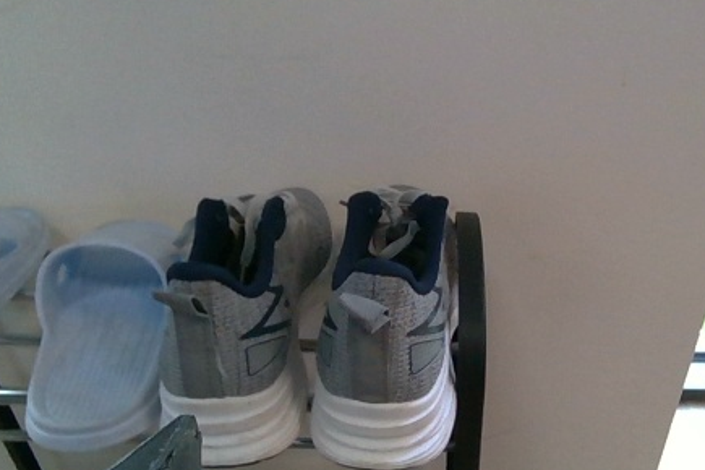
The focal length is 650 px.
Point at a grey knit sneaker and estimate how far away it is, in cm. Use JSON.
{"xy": [230, 355], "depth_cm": 35.7}
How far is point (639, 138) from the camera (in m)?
0.518
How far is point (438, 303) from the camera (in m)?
0.337
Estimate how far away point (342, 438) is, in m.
0.351
